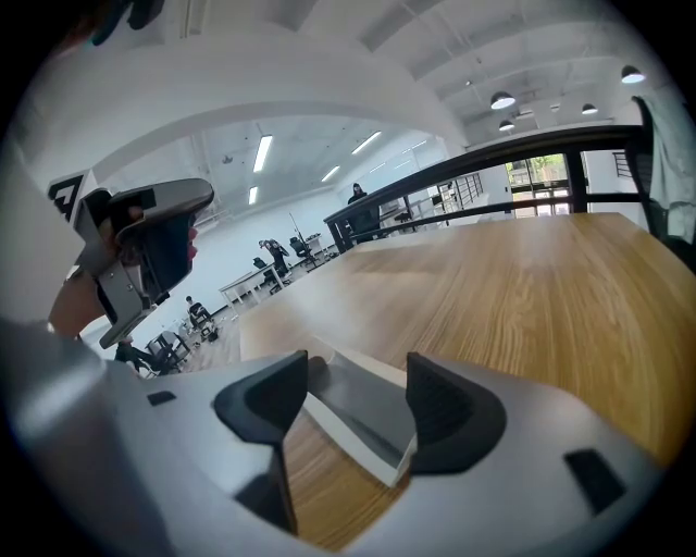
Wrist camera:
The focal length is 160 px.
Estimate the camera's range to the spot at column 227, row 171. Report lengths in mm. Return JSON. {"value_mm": 3211}
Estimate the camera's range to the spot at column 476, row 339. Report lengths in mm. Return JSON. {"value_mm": 154}
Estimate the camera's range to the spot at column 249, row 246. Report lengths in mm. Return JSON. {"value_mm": 5141}
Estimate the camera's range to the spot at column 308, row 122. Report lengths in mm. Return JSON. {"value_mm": 3090}
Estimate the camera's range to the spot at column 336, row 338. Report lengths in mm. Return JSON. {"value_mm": 268}
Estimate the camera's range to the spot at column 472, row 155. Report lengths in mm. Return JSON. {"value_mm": 470}
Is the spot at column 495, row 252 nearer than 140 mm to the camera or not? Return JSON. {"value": false}
